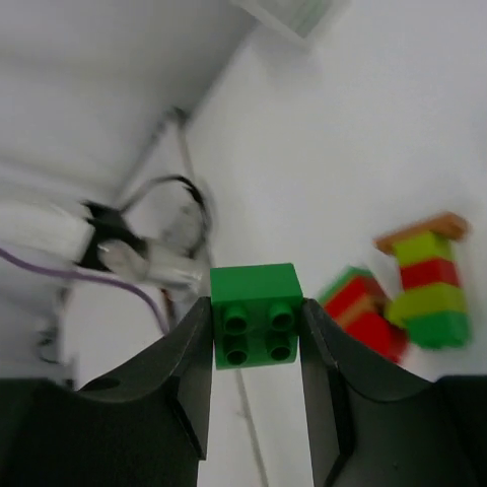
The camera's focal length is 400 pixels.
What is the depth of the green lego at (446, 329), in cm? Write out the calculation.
Real size ≈ 4.2 cm
Endpoints: (408, 331), (470, 328)
Apparent size = √((470 - 408)² + (331 - 328)²) = 62 px
Distance from the camera = focal length · real size / apparent size = 400 · 4.2 / 62 = 27.1 cm
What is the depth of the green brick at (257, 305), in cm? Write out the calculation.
Real size ≈ 3.6 cm
Endpoints: (255, 266), (261, 364)
Apparent size = √((261 - 255)² + (364 - 266)²) = 98 px
Distance from the camera = focal length · real size / apparent size = 400 · 3.6 / 98 = 14.7 cm
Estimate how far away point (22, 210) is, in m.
0.414
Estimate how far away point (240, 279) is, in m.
0.145
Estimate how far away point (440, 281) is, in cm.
27.6
